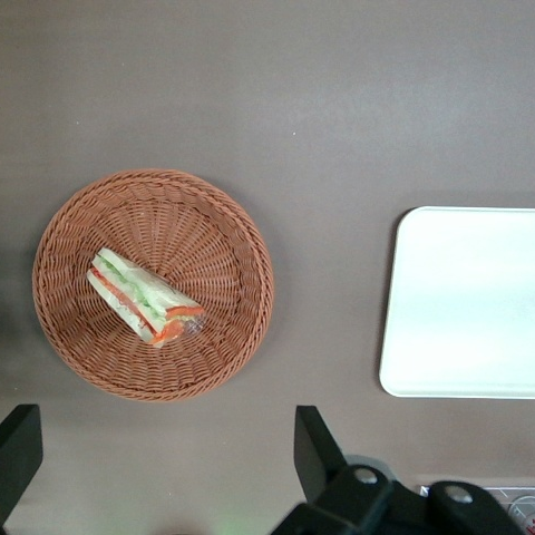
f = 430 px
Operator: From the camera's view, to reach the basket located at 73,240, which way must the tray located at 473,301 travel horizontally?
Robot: left
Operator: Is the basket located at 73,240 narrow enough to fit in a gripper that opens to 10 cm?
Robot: no
